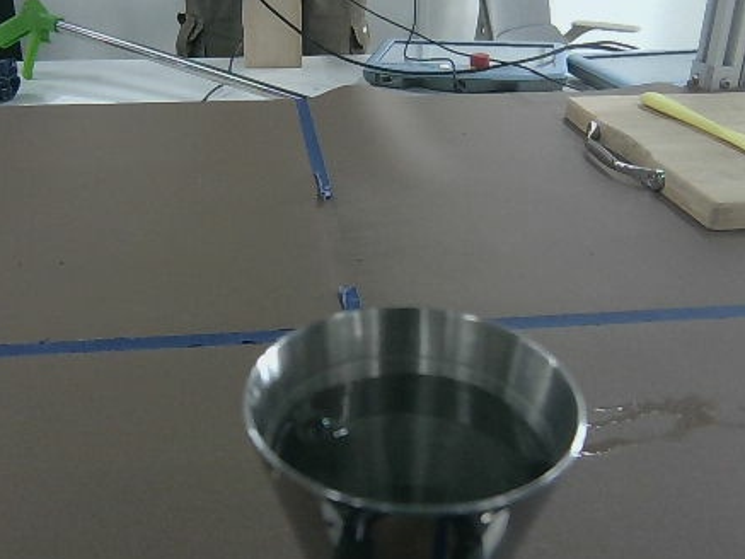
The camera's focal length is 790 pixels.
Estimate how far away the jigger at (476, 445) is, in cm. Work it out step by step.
True size ≈ 5.2 cm
Edges: (293, 529), (581, 398)
Size in the image = √((581 − 293)² + (529 − 398)²) = 316 px
Depth = focal length × true size ÷ size in the image = 790 × 5.2 ÷ 316 = 13.0 cm
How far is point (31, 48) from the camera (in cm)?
120.8
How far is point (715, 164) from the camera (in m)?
0.50
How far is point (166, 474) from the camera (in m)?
0.27
